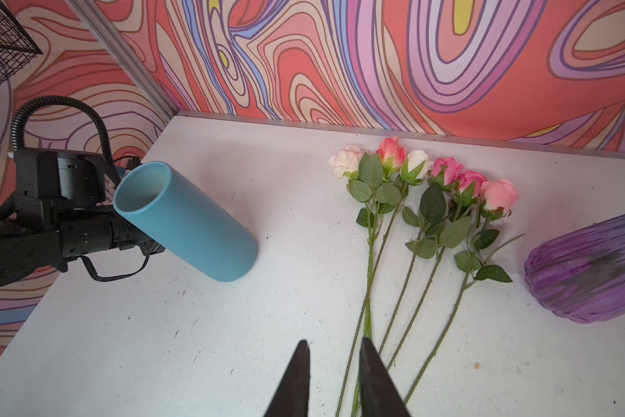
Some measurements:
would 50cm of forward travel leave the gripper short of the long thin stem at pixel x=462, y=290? no
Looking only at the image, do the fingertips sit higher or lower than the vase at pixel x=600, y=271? lower
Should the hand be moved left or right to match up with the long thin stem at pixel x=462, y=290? right
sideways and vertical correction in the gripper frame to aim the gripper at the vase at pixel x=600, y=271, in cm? 30.4cm to the right, 8.5cm down
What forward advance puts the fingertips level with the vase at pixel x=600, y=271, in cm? 14.8cm
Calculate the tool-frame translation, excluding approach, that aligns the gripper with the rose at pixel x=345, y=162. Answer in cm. 3.4cm to the right, 3.8cm down
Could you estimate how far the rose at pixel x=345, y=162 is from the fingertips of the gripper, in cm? 40.2cm
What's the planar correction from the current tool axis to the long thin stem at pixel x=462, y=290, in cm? 20.8cm to the right, 17.8cm down
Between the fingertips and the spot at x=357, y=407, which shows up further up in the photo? the fingertips
